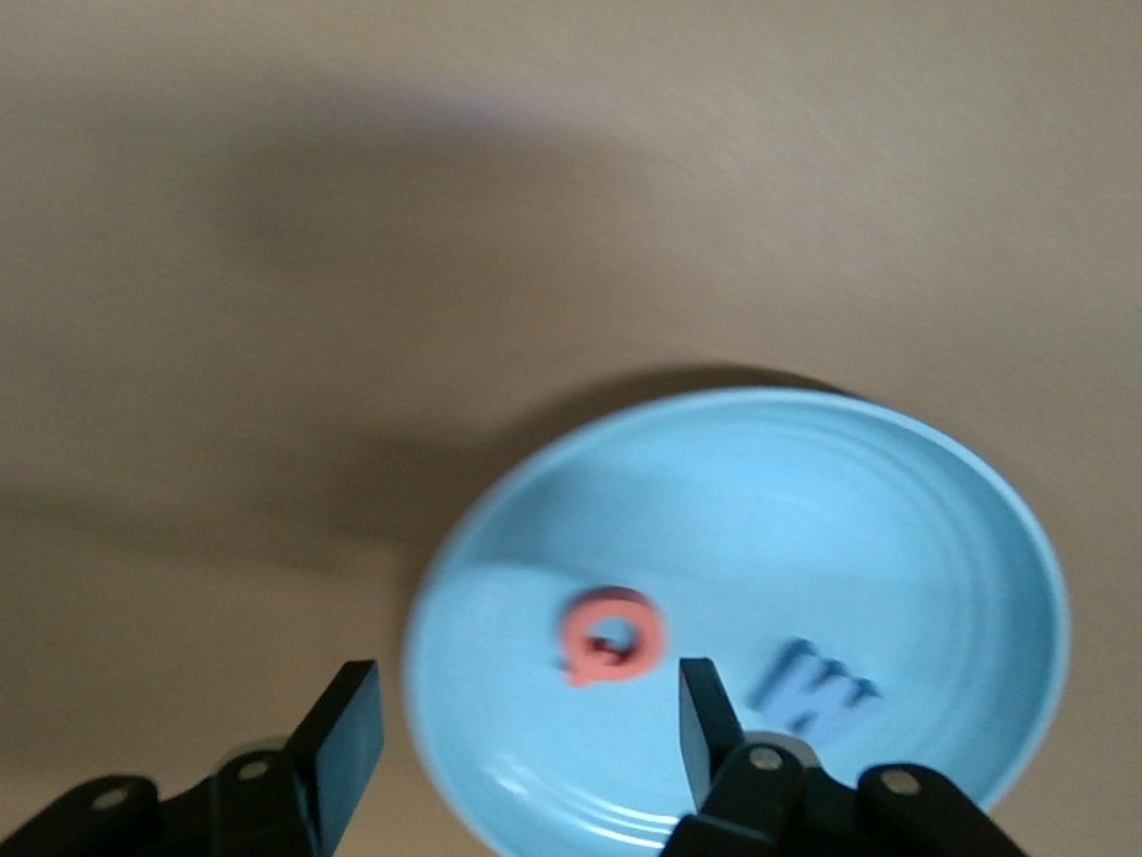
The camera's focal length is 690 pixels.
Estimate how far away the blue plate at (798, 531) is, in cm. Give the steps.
Real size ~ 18.8 cm
Edge pixels: (405, 661), (1059, 569)
Size in pixels = sqrt((1059 - 405)**2 + (661 - 569)**2) = 660 px
Depth = focal length * real size / size in pixels = 690 * 18.8 / 660 = 19.7 cm
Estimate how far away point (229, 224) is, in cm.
18.2
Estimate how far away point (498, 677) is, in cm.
22.1
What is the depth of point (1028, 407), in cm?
20.1
